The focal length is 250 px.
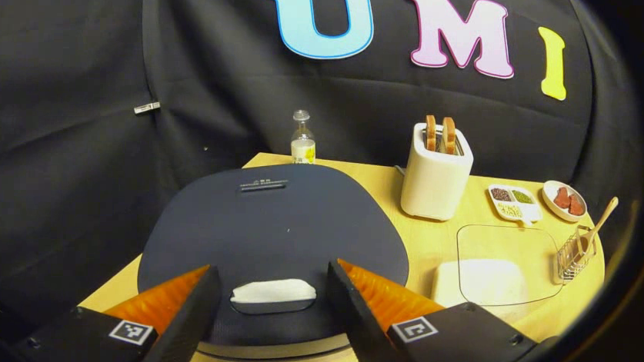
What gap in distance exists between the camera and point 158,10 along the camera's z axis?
513mm

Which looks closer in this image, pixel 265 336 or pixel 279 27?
pixel 265 336

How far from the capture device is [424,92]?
24.67 inches

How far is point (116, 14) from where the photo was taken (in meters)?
0.40

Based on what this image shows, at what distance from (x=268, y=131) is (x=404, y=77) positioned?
0.45 meters

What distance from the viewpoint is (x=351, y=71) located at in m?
0.62

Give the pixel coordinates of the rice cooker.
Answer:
[272, 220]

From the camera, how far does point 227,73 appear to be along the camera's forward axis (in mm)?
647

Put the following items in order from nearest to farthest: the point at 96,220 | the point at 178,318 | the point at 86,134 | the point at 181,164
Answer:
1. the point at 178,318
2. the point at 86,134
3. the point at 96,220
4. the point at 181,164

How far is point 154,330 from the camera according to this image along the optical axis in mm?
62

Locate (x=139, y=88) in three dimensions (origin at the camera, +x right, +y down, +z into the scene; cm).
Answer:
(-60.2, -35.4, 60.3)

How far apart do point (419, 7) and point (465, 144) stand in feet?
1.48

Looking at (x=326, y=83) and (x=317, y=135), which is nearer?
(x=326, y=83)

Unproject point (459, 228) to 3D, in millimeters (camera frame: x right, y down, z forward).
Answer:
(305, 120, 468)

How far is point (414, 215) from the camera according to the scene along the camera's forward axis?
1.686ft

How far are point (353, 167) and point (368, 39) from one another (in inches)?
16.36

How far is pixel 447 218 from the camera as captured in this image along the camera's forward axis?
482mm

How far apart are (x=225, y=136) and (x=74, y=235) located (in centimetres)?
64.7
